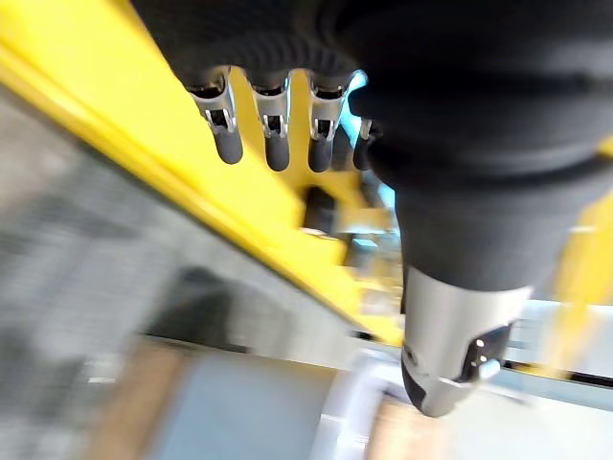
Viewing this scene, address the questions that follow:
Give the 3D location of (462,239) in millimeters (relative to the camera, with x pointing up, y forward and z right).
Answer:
(0, 78, 39)

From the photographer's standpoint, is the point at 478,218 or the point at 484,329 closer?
the point at 478,218

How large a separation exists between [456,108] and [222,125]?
11.2 cm

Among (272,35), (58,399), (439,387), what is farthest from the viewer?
(58,399)

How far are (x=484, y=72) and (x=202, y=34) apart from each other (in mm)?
62

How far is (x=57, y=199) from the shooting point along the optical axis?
39.4 centimetres

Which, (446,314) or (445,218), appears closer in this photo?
(445,218)

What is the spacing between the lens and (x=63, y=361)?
39.5 centimetres

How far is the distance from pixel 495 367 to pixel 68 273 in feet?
1.654

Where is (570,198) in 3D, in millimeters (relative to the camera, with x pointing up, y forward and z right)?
(9, 63, 56)

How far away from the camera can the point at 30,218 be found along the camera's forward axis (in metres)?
0.371

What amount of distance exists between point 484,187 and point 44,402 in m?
0.550

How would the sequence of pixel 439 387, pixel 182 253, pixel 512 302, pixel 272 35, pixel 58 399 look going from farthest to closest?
pixel 182 253
pixel 58 399
pixel 439 387
pixel 512 302
pixel 272 35

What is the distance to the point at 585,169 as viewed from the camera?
5.9cm

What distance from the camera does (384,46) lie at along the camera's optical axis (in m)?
0.058

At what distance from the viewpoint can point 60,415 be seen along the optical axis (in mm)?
389

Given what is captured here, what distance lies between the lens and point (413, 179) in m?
0.074

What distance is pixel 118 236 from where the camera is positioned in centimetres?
45.4

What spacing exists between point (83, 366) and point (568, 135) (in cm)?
56.0

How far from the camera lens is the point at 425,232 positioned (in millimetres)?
84

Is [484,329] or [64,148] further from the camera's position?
[64,148]

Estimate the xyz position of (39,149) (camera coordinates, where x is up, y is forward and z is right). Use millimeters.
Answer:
(117, 379, -362)

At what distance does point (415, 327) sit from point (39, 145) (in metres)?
0.505
